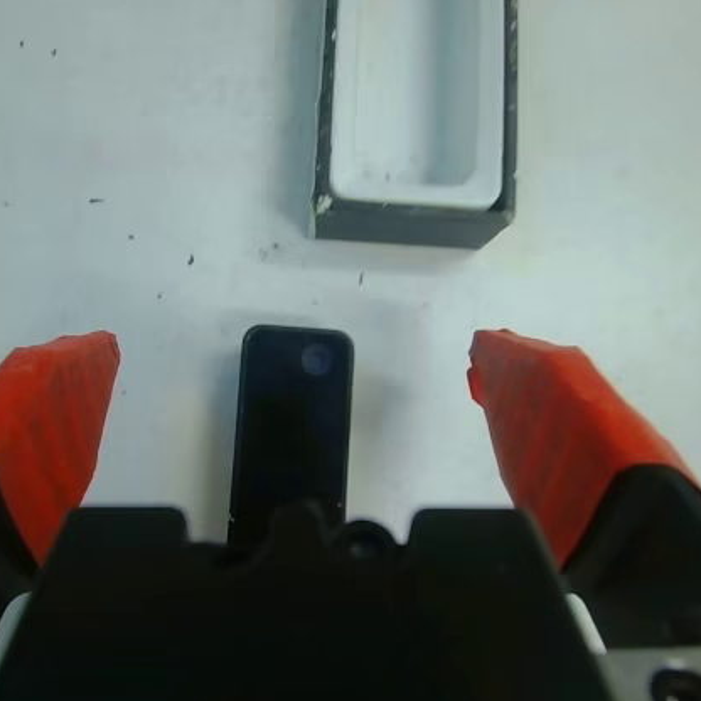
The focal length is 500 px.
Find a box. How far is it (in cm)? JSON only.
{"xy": [408, 219], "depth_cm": 12.3}
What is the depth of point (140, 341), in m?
0.134
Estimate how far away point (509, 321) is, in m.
0.138
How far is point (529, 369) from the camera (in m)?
0.097
